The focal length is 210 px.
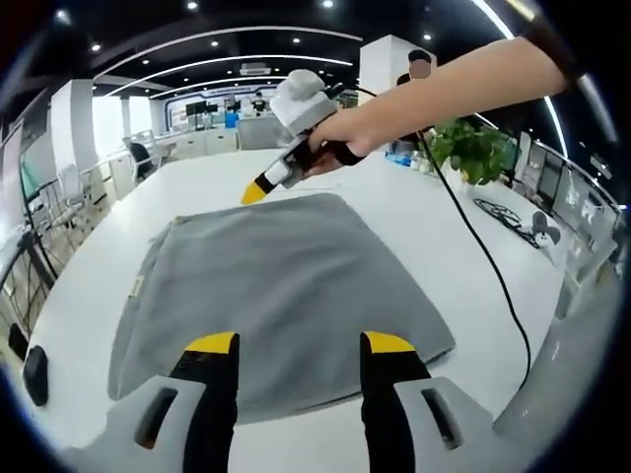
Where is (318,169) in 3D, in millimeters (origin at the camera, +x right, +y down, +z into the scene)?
(13, -92, 265)

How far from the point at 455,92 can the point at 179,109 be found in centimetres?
704.1

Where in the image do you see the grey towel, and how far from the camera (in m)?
(285, 287), 0.243 m

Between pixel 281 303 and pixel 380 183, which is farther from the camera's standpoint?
pixel 380 183

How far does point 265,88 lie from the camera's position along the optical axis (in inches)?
192.83

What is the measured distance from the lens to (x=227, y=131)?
223.2cm

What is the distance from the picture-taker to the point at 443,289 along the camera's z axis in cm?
24.1

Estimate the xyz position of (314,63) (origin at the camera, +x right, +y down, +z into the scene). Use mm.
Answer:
(146, -4942, 4293)

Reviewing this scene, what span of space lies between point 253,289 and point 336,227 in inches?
7.22

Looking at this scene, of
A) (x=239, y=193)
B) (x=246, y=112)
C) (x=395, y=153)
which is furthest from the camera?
(x=246, y=112)

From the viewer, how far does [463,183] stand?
61.7 cm

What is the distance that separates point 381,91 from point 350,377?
3767mm

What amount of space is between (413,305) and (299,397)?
160 millimetres

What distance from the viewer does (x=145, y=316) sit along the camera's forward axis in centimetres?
18.0

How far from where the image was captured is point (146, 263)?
0.255 meters

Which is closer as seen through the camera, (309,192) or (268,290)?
(268,290)

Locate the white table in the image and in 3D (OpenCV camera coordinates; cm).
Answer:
(414,212), at (24.4, -6.4, 43.6)

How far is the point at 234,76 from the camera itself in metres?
4.526

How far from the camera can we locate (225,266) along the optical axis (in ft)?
0.872
